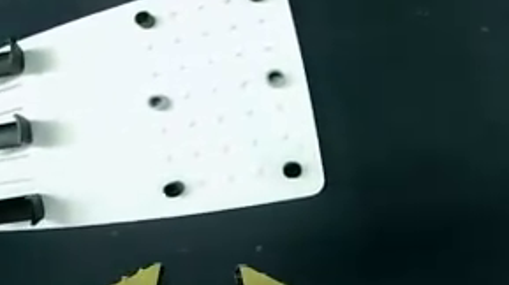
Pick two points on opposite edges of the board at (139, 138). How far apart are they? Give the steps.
Actual span ≈ 16.0 cm
Endpoints: (116, 7), (154, 218)
Span in the image = √((154 − 116)² + (218 − 7)²) = 214 px
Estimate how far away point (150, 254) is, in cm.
26.8
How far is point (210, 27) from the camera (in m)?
0.251
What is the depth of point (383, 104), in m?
0.232
